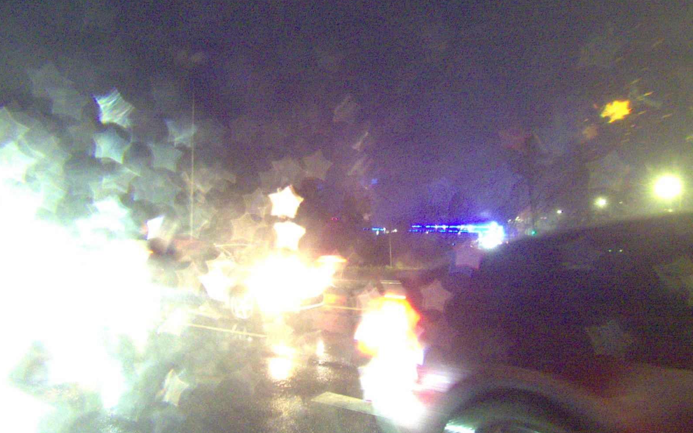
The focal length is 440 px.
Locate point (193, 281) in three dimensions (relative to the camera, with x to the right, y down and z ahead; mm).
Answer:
(-2974, 1220, 8260)

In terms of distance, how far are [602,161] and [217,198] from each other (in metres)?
36.9

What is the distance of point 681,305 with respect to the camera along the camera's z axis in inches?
122

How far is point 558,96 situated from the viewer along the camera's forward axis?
1405 millimetres

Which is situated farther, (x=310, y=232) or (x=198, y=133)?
(x=310, y=232)

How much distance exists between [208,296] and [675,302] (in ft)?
22.9

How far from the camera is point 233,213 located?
50.1 meters

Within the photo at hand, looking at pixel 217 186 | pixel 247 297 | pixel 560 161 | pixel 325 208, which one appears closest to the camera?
pixel 247 297

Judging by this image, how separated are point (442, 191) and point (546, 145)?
1227 inches

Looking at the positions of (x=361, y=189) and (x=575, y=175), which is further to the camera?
(x=361, y=189)

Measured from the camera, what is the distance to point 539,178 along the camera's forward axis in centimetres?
3159

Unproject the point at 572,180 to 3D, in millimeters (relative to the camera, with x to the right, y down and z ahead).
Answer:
(15391, -2381, 31292)

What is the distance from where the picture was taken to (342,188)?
41649 millimetres

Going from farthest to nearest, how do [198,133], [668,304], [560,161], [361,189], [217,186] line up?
1. [217,186]
2. [361,189]
3. [560,161]
4. [668,304]
5. [198,133]

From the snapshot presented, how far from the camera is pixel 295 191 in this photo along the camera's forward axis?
4367 cm

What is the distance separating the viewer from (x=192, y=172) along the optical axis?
63.9 feet

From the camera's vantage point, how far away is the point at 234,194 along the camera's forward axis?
48807 mm

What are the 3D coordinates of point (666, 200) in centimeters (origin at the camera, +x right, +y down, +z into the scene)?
(151, -7, 220)

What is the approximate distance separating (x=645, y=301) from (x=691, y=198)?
1123 millimetres

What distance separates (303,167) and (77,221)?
107ft

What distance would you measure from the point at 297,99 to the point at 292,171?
139 ft

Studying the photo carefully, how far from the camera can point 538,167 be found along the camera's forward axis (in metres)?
29.1

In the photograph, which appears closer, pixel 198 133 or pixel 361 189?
pixel 198 133
